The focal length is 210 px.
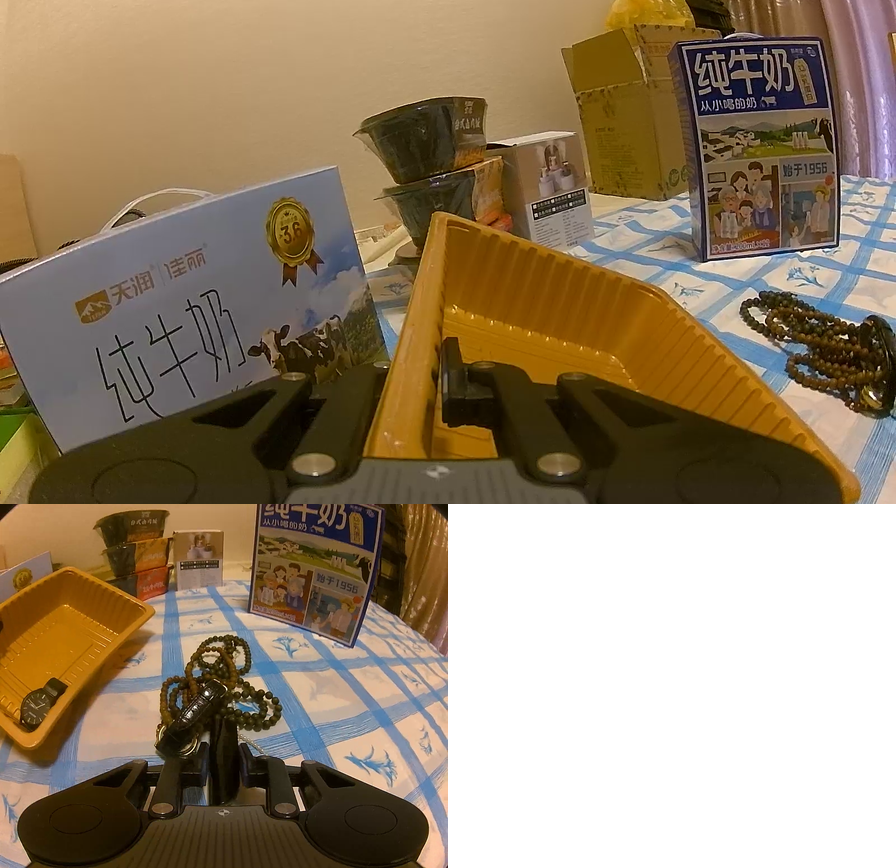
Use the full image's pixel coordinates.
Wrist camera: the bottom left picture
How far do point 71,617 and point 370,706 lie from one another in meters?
0.474

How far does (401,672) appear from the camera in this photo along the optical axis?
0.909ft

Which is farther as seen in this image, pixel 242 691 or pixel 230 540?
pixel 230 540

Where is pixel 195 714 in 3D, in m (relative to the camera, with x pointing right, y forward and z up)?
(-0.021, 0.159, -0.013)

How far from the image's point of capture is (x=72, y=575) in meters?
0.241

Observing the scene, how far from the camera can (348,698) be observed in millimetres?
220

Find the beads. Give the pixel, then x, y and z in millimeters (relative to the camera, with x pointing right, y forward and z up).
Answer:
(219,672), at (-5, 230, 28)

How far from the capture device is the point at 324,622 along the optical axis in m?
0.330

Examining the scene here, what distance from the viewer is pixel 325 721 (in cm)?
19.4

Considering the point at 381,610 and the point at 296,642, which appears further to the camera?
the point at 381,610

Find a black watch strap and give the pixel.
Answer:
(224, 756)

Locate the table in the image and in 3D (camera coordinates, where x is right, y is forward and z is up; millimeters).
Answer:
(350, 700), at (152, 218, -3)

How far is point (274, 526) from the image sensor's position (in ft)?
0.869

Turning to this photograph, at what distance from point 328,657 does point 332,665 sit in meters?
0.022

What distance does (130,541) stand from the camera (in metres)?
0.357

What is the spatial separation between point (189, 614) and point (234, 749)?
0.329 metres

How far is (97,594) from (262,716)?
316 mm

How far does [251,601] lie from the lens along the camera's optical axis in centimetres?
38.3

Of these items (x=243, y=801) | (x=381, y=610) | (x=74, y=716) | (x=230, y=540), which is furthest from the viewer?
(x=230, y=540)

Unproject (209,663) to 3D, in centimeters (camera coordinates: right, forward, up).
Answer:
(-1.6, 24.5, 4.0)
